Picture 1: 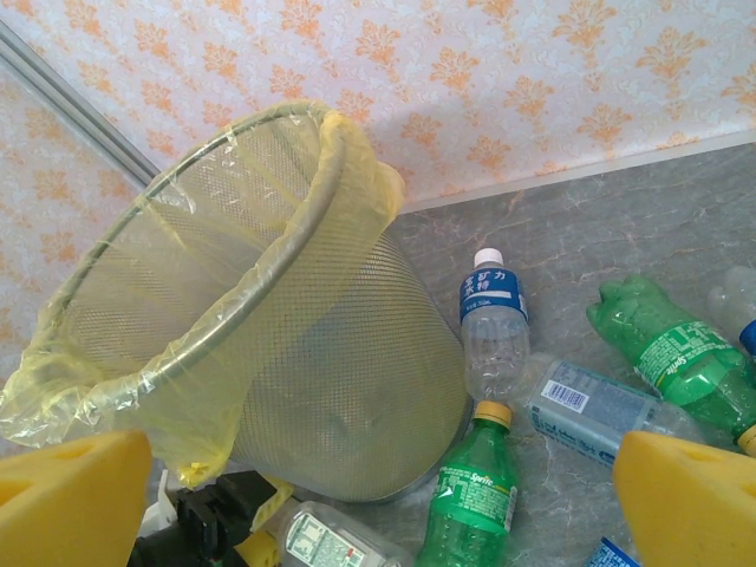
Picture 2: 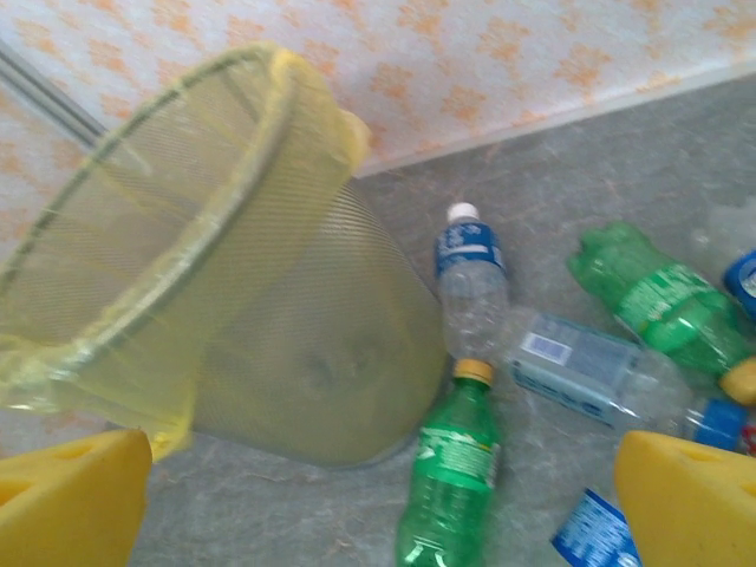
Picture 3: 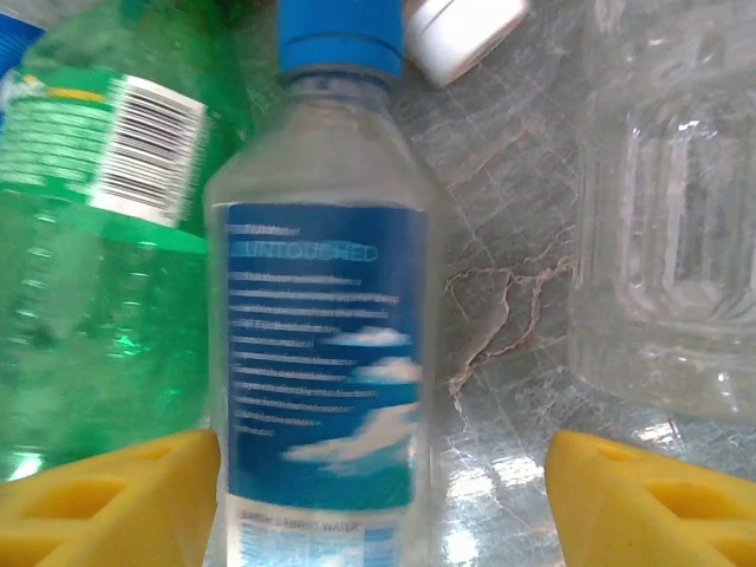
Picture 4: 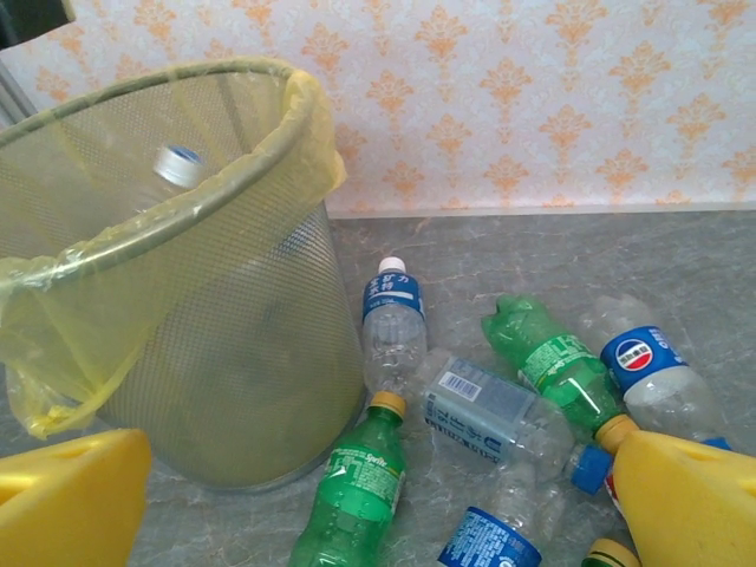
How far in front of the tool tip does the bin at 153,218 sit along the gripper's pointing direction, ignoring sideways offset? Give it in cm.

Something like 12.2cm.

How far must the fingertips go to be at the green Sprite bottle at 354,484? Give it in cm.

About 26.3cm from the green Sprite bottle at 354,484.

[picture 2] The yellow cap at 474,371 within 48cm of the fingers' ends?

Yes.

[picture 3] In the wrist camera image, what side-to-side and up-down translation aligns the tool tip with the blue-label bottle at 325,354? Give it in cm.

1.1cm to the left and 2.2cm up.

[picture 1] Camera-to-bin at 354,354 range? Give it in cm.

About 29.4cm from the camera.

